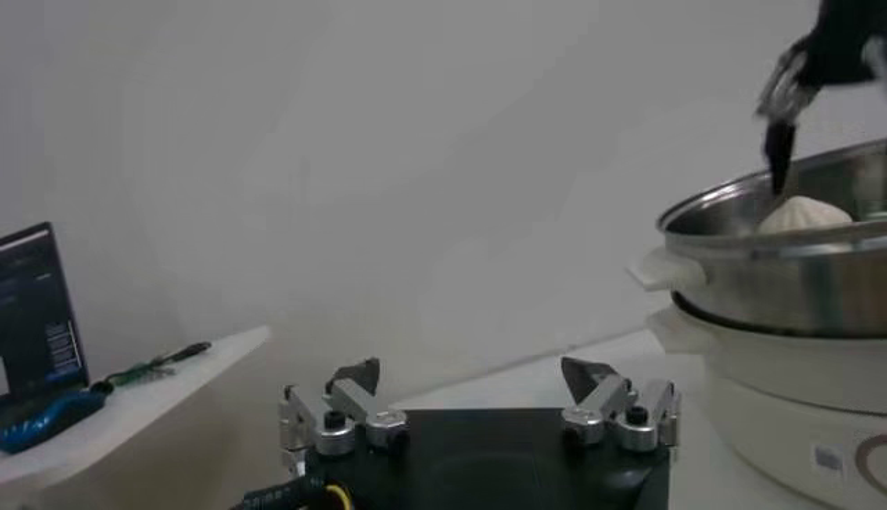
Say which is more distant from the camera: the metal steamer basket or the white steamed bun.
the white steamed bun
